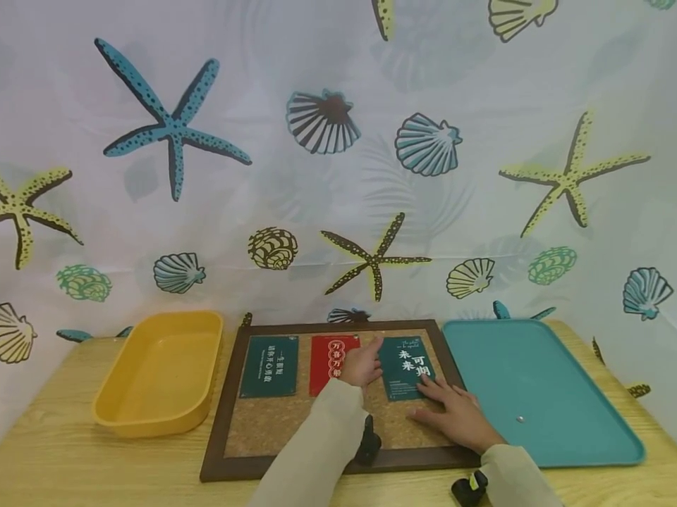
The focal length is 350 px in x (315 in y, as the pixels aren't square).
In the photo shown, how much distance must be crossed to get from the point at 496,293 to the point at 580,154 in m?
0.311

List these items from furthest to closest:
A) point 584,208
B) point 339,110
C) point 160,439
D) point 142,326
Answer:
point 142,326 → point 584,208 → point 160,439 → point 339,110

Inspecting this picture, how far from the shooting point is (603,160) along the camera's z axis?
1.733 feet

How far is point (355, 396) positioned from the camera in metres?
0.461

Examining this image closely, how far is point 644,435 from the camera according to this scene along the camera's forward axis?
52.1cm

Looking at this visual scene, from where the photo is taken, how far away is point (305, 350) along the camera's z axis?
65.9 centimetres

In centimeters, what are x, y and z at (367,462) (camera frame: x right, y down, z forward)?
(4.0, 31.5, 48.1)

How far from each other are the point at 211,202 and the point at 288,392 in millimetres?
359

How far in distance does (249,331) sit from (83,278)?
308 millimetres

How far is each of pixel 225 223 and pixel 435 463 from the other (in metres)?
0.487

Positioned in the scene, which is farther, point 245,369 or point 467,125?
point 245,369

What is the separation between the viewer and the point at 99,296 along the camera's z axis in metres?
0.643

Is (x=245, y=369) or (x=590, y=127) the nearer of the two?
(x=590, y=127)

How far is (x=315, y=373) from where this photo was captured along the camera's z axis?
0.616 meters

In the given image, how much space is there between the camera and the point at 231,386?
589mm

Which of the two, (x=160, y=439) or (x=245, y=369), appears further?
(x=245, y=369)

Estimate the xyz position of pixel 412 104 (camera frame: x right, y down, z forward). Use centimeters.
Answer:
(9.7, -21.8, 46.7)

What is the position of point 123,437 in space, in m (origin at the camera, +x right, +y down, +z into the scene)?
(-0.320, 0.304, 0.525)

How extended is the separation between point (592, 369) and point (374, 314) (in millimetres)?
403

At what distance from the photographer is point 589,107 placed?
478mm

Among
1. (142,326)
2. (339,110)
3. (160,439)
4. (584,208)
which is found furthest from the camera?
(142,326)

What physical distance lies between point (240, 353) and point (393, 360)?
27.9 cm

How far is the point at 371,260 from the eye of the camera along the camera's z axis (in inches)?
24.57
